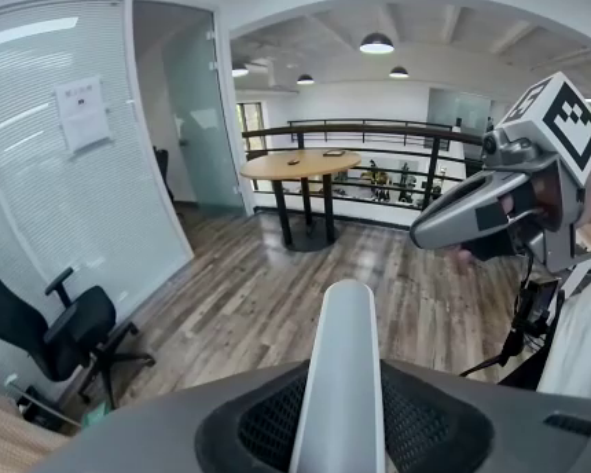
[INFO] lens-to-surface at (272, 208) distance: 2.64 m
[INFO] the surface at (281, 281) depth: 1.57 m
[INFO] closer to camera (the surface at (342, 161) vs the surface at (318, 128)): the surface at (342, 161)
